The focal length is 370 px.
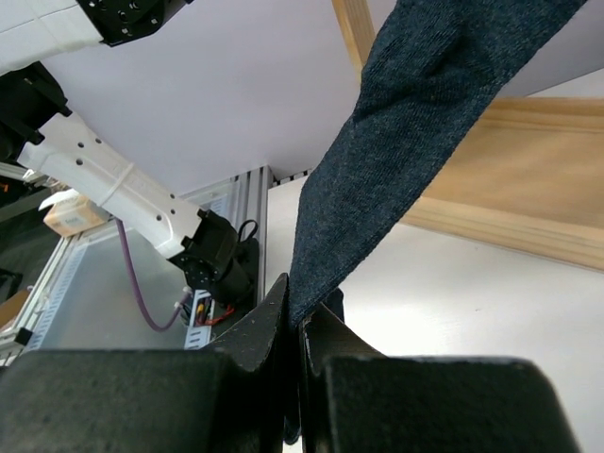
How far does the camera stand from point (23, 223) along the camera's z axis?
10.326ft

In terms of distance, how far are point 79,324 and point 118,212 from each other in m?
0.381

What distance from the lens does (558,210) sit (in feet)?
1.479

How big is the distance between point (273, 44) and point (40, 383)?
0.660 metres

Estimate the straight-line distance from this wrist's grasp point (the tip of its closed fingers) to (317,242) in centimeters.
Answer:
5.1

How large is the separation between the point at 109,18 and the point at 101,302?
23.98 inches

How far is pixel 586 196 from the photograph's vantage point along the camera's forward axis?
17.62 inches

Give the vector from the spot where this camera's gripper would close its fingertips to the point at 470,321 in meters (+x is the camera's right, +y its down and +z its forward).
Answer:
(0.193, 0.083, 0.265)

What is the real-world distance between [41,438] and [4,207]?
3448 millimetres

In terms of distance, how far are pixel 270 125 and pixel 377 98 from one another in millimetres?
645

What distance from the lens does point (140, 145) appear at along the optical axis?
737mm

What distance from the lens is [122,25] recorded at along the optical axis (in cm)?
23.2

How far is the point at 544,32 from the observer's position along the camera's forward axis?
8.3 cm

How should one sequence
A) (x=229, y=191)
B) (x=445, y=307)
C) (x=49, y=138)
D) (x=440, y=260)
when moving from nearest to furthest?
(x=49, y=138), (x=445, y=307), (x=440, y=260), (x=229, y=191)

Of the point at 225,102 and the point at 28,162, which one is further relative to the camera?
the point at 225,102

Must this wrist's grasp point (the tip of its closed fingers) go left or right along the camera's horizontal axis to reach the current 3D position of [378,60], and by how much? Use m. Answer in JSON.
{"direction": "right", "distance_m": 0.025}

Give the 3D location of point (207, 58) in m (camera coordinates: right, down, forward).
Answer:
(-0.160, -0.289, 0.622)

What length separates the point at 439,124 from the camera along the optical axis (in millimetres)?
90

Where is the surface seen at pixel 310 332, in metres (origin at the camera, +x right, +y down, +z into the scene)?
(0.002, 0.025, 0.088)

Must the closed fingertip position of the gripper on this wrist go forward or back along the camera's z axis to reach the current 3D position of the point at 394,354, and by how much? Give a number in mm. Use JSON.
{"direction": "forward", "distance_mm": 275}

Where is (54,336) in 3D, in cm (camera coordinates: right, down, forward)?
(-47.0, 20.3, 69.4)

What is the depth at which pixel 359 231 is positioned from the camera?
95 mm

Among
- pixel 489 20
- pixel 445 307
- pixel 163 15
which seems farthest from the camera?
pixel 445 307

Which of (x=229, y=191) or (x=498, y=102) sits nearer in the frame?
(x=498, y=102)

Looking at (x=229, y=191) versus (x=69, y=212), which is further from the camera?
(x=69, y=212)

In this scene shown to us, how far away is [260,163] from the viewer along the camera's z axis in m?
0.782

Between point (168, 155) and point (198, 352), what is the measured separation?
785mm
